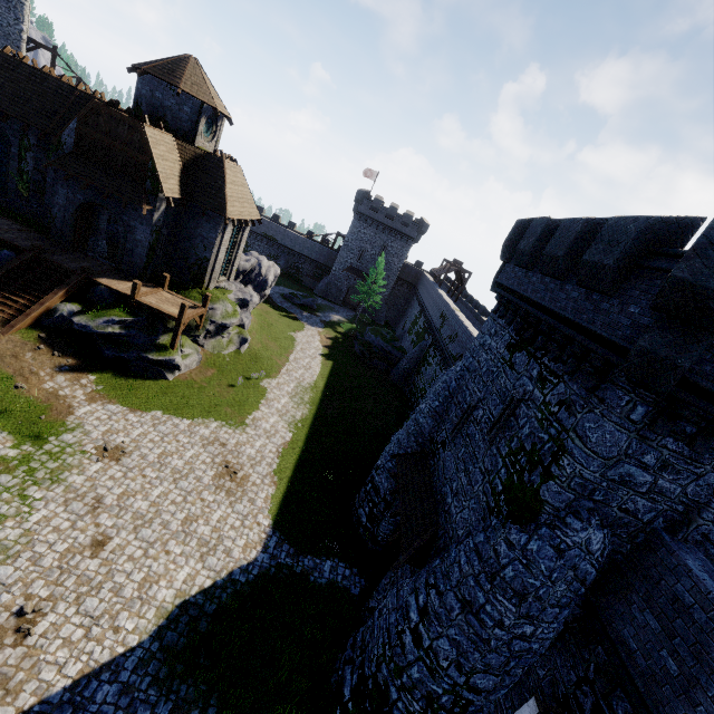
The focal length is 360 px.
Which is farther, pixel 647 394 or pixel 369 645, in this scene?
pixel 369 645

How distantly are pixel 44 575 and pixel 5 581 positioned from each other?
0.91m

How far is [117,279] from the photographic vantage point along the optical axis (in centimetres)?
2253

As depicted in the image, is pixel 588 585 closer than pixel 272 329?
Yes

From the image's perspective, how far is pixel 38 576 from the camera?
11.4 m

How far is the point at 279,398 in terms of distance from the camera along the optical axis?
2627cm

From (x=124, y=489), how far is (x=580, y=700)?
16.9m

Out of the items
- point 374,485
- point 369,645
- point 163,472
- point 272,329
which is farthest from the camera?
point 272,329

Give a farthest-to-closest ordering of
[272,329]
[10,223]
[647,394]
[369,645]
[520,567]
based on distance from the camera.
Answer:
[272,329] → [10,223] → [369,645] → [520,567] → [647,394]

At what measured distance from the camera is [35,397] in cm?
1692

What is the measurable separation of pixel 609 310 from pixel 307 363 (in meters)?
27.4

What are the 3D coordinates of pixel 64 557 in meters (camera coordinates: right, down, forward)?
(-9.93, 6.79, 12.10)

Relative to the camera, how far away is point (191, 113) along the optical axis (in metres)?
23.6

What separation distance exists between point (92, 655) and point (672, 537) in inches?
626

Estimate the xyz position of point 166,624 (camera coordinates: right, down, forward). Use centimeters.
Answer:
(-632, 888, 1186)

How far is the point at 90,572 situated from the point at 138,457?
18.0 feet

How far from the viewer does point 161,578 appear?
12.8 m

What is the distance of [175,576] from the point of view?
13133 millimetres

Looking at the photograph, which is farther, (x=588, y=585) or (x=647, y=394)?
(x=588, y=585)

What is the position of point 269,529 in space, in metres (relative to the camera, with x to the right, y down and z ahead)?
(-4.07, 8.00, 16.58)

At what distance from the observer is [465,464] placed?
42.0 feet

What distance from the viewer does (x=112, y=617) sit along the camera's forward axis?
37.0ft

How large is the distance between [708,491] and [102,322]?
84.3ft
